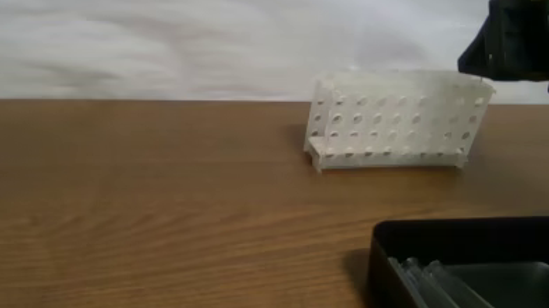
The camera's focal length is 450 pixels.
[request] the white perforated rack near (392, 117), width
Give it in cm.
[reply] Approximately 9.9 cm.
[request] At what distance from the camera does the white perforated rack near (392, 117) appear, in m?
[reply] Looks like 0.457 m.
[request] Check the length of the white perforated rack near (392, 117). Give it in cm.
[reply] 18.0 cm or so.
